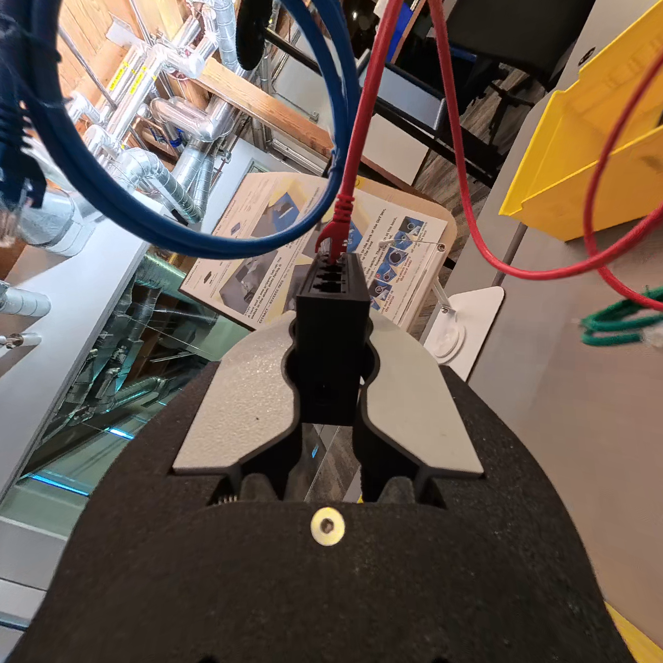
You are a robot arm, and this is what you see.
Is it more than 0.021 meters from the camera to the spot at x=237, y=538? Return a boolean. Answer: True
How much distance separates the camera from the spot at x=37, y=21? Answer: The spot at x=37, y=21 lies at roughly 7.2 centimeters from the camera.
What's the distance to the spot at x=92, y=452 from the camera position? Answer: The range from the camera to the spot at x=92, y=452 is 399.9 centimeters.
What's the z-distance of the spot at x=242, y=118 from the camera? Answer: The spot at x=242, y=118 has a depth from the camera of 381.2 centimeters.
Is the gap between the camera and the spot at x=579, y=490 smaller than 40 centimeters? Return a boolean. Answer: True
